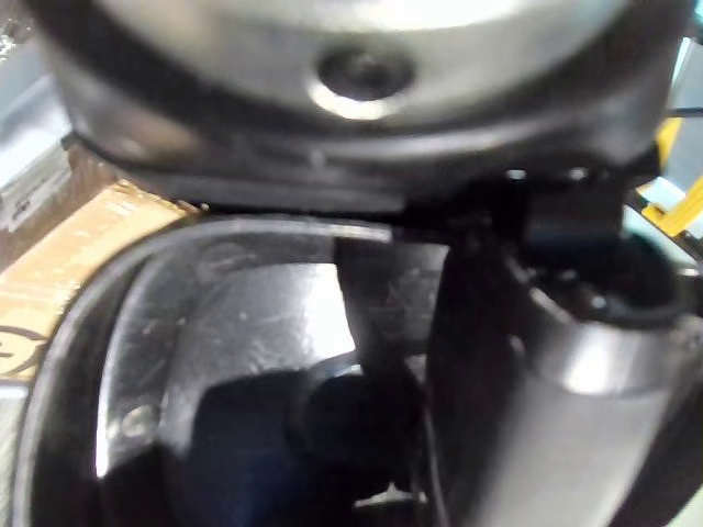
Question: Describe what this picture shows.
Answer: A blurry close-up of shiny black and silver machine-like parts, with a bit of tan cardboard-like material at the left and something yellow at the right.

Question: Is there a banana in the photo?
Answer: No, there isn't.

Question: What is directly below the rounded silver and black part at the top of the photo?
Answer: A glossy black curved object

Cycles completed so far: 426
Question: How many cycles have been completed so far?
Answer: 426 cycles

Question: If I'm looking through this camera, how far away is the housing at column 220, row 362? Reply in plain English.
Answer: I'd estimate 10cm.

